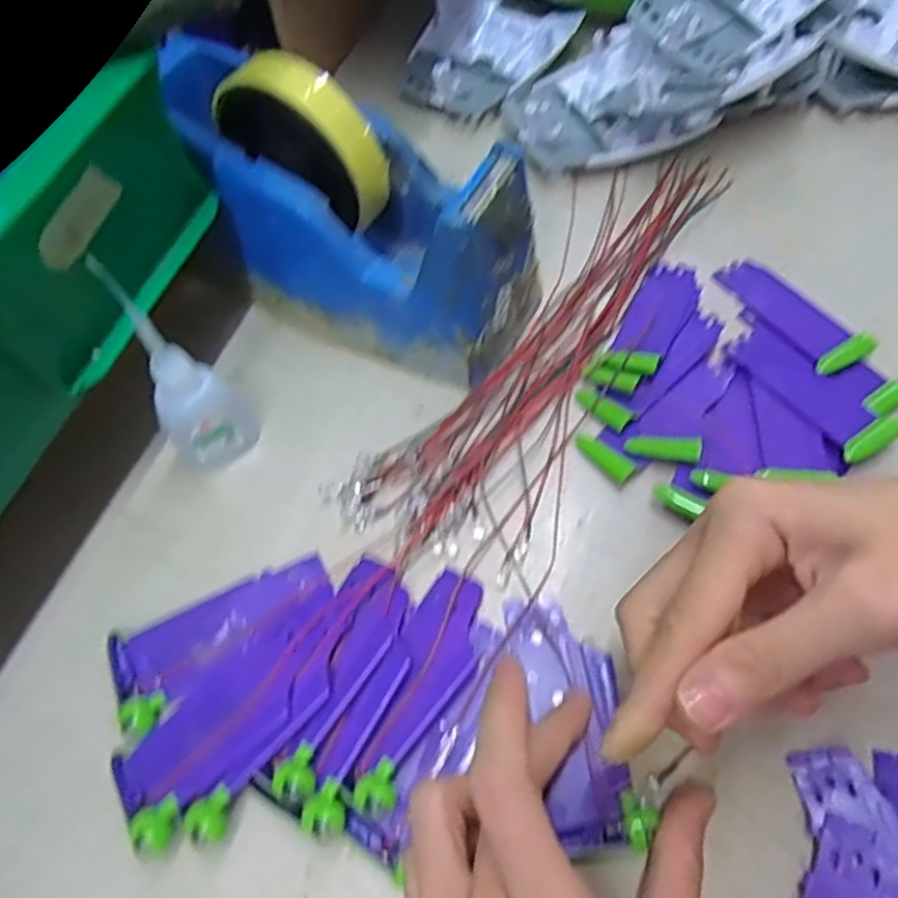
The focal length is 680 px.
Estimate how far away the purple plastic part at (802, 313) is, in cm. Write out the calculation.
Opposite edges: (717, 270), (860, 362)
Real span ≈ 8.4 cm
Span in pixels = √((860 − 717)² + (362 − 270)²) = 170 px
Depth = focal length × real span ÷ span in pixels = 680 × 8.4 ÷ 170 = 33.6 cm
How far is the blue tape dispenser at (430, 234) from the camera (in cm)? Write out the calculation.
Opposite edges: (169, 119), (534, 249)
Real span ≈ 17.9 cm
Span in pixels = √((534 − 169)² + (249 − 119)²) = 387 px
Depth = focal length × real span ÷ span in pixels = 680 × 17.9 ÷ 387 = 31.5 cm
